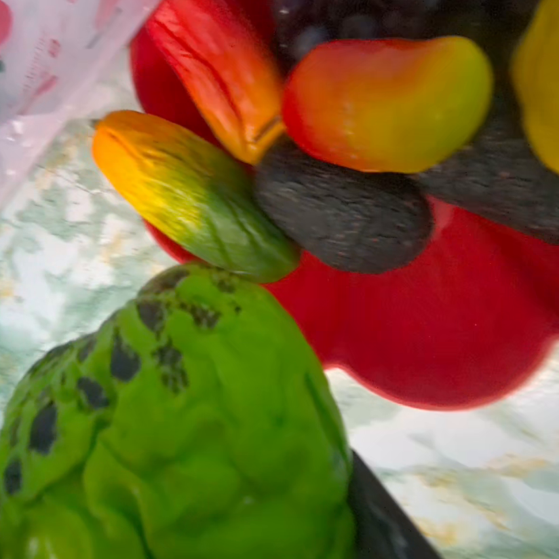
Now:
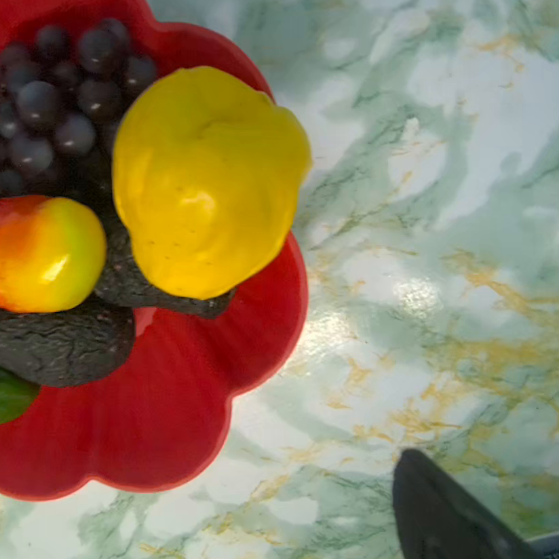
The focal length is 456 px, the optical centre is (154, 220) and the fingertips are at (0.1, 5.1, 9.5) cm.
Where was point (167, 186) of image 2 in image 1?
out of view
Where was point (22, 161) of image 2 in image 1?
out of view
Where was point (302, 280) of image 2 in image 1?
out of view
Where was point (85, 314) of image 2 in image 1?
[394, 194]
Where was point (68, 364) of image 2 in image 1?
[355, 242]
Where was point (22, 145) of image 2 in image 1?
out of view
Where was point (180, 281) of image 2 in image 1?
out of view
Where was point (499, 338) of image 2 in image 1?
out of view
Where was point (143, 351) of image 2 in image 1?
[423, 261]
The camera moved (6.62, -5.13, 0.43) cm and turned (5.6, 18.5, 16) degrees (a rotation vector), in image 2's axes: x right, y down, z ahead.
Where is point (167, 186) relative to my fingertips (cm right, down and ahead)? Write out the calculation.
Match in image 1: out of view, so can't triangulate
Estimated depth ≈ 14.8 cm
Right of the camera = (x - centre x) × depth / focal length = (167 - 154) × 14.8 / 456 = 0.4 cm
Down from the camera = (y - centre y) × depth / focal length = (186 - 220) × 14.8 / 456 = -1.1 cm
Offset = (right, down, depth) - fingertips = (0.4, -1.1, 14.8) - (0.1, 5.1, 9.5) = (0.3, -6.2, 5.3) cm
Between the fingers? no
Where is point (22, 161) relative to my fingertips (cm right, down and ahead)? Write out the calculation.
Match in image 1: out of view, so can't triangulate
Estimated depth ≈ 18.7 cm
Right of the camera = (x - centre x) × depth / focal length = (22 - 154) × 18.7 / 456 = -5.4 cm
Down from the camera = (y - centre y) × depth / focal length = (161 - 220) × 18.7 / 456 = -2.4 cm
Offset = (right, down, depth) - fingertips = (-5.4, -2.4, 18.7) - (0.1, 5.1, 9.5) = (-5.5, -7.5, 9.2) cm
Between the fingers? no
